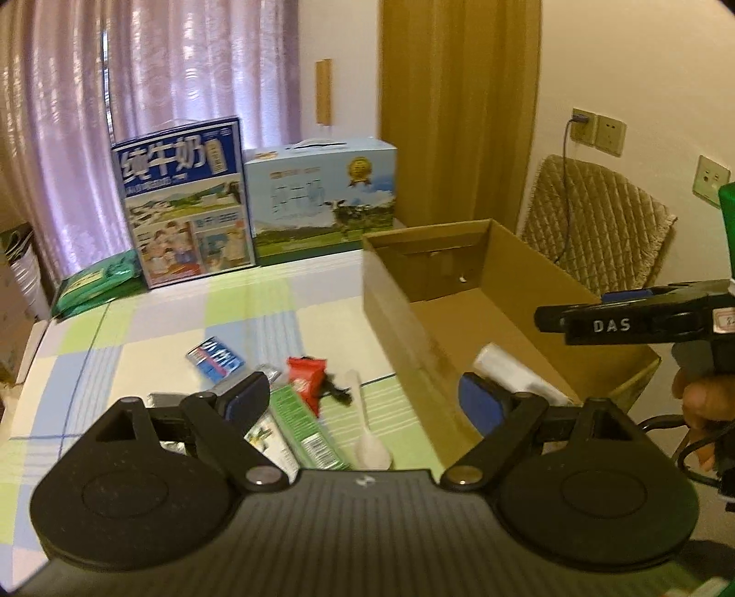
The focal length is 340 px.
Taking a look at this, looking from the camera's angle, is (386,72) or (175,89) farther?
(175,89)

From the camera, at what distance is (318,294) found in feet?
1.82

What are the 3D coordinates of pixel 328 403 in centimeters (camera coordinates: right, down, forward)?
(-4.3, 12.8, 38.3)

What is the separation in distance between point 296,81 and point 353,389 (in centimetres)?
133.0

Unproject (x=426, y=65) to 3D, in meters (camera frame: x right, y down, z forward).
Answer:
(0.137, -0.514, 0.639)

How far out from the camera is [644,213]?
0.54m

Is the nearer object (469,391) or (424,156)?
(469,391)

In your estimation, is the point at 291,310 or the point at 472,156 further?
the point at 472,156

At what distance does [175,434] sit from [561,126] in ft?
3.35

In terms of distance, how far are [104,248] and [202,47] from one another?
1.00m

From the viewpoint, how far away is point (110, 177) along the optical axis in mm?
1095

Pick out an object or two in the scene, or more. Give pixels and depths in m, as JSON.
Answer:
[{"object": "green bag", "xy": [97, 280], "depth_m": 0.491}, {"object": "tissue pack", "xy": [515, 372], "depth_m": 0.331}, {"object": "small black clip", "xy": [338, 391], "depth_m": 0.386}, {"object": "blue packet", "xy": [215, 359], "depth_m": 0.388}, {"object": "red packet", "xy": [307, 381], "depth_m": 0.377}, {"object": "white plastic spoon", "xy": [368, 436], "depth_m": 0.337}]

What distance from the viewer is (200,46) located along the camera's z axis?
1.00 m

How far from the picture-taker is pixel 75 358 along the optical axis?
398 mm

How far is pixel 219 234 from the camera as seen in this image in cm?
55.8

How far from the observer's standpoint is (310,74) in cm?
106.2

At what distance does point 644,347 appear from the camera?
26.0cm

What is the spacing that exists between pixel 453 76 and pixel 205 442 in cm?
85.3
